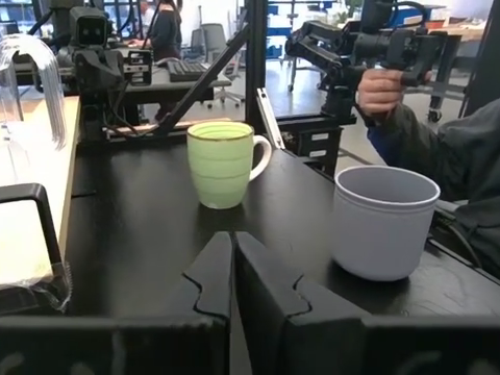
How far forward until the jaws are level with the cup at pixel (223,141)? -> About 0.304 m.
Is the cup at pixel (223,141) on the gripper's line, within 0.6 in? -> No.
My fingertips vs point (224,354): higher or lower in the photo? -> Higher.
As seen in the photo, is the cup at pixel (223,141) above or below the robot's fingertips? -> Above.
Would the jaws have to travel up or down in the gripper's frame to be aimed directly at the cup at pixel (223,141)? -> Down.
